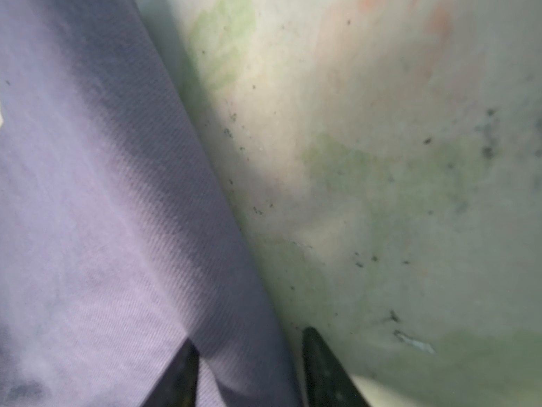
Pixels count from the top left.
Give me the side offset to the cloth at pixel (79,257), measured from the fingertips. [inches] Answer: 3.3 inches to the left.
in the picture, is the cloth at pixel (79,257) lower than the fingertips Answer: No.
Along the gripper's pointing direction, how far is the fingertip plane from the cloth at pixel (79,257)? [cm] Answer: Approx. 3.5 centimetres.
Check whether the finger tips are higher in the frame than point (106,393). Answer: Yes.
